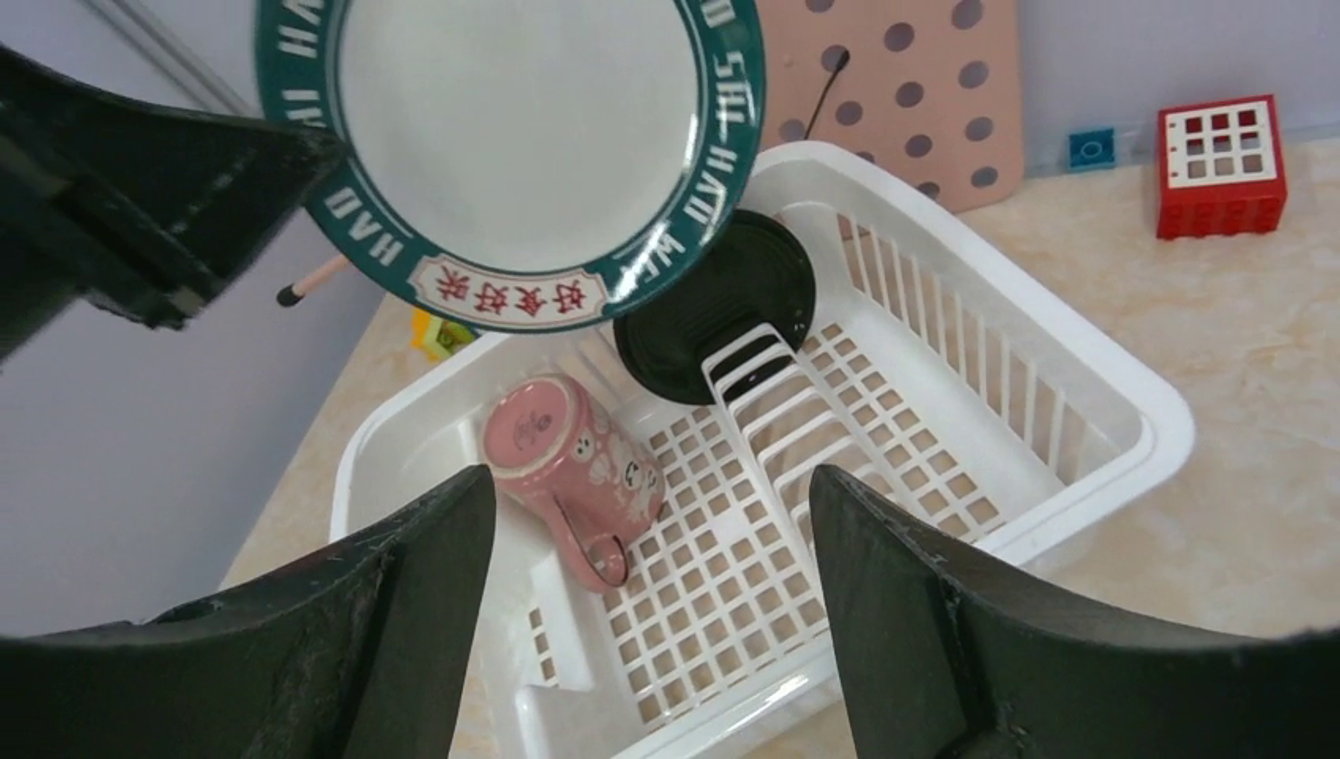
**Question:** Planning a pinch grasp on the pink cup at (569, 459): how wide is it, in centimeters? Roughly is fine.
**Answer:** The pink cup at (569, 459): about 8 cm.

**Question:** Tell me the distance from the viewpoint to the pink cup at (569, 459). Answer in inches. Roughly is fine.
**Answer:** It's 17 in away.

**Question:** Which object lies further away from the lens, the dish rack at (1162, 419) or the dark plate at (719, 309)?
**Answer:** The dark plate.

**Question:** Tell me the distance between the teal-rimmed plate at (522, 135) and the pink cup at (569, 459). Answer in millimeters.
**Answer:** It's about 200 mm.

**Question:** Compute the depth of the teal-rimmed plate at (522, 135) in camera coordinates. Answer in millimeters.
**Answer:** It's about 298 mm away.

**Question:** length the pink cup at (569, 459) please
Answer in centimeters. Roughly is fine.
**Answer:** It comes to about 14 cm.

